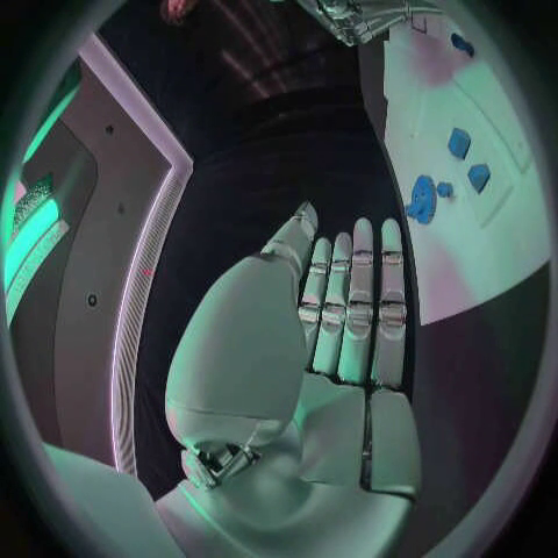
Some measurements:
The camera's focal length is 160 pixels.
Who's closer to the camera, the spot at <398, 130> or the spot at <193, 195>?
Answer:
the spot at <398, 130>
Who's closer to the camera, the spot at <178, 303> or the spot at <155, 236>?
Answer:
the spot at <178, 303>
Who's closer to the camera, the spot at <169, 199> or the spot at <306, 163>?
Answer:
the spot at <306, 163>
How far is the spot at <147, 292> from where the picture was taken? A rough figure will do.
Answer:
~139 centimeters
